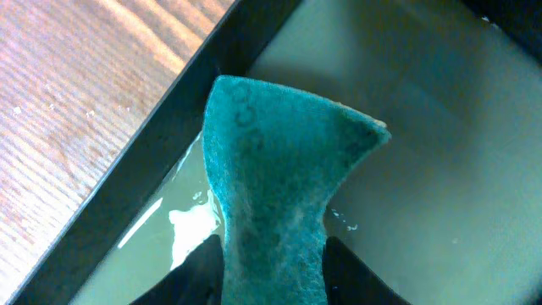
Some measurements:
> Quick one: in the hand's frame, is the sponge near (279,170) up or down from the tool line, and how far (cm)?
Up: 2.7 cm.
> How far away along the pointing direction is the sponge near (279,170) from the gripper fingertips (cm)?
0.9 cm.
